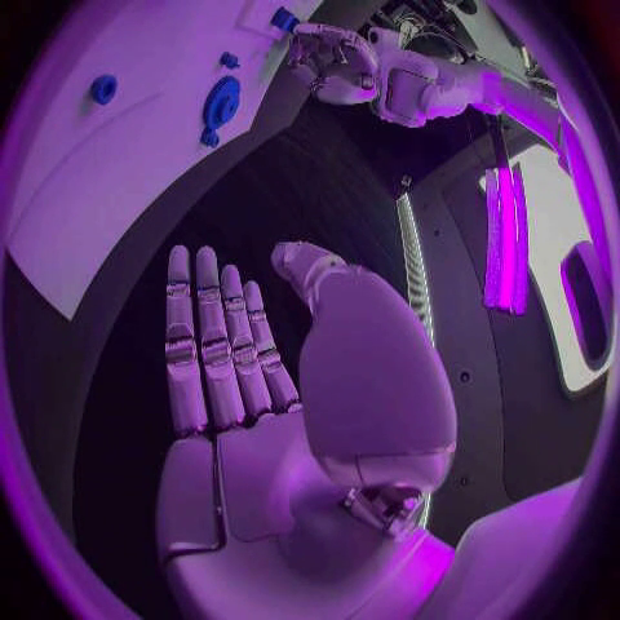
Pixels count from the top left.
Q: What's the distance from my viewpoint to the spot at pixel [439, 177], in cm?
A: about 195.0 centimetres
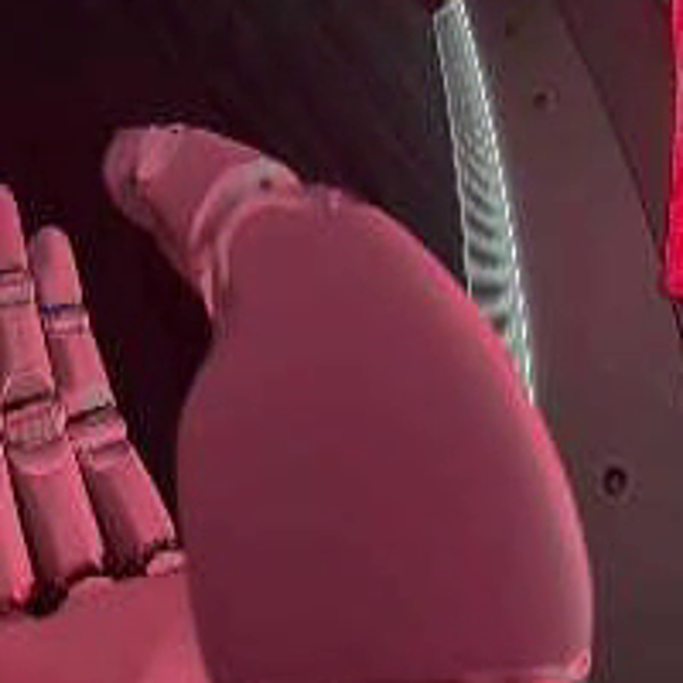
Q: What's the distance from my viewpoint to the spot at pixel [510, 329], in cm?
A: about 197.3 centimetres
